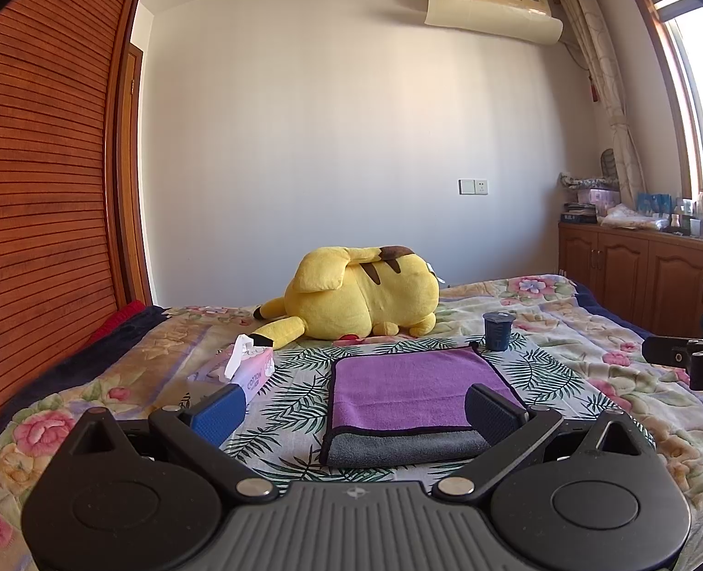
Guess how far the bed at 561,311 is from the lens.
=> 89.9 cm
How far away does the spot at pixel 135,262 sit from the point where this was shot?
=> 167.5 cm
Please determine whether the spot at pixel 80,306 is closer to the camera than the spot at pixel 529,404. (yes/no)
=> No
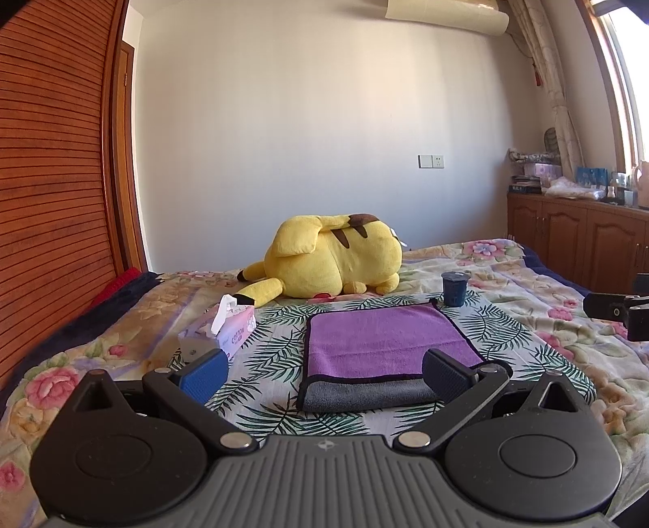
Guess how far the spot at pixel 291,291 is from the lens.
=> 79.7 cm
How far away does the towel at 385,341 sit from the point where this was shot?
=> 52.1 cm
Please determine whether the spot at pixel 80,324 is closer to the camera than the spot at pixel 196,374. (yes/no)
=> No
